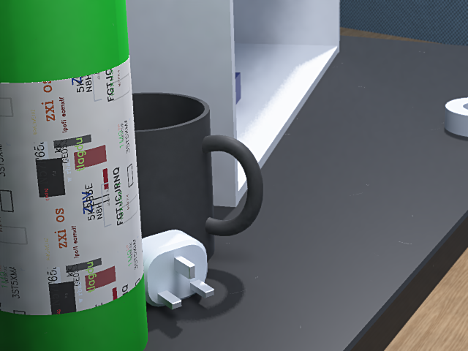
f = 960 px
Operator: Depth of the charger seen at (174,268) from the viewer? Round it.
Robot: Approximately 55cm.
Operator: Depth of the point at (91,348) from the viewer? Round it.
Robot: Approximately 48cm.
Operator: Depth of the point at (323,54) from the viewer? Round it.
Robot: Approximately 111cm.
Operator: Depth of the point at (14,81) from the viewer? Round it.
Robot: Approximately 42cm.
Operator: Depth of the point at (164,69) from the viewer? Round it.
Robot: Approximately 67cm.
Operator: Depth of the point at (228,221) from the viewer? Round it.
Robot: Approximately 60cm.
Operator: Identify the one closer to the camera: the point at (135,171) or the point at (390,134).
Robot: The point at (135,171), I think.
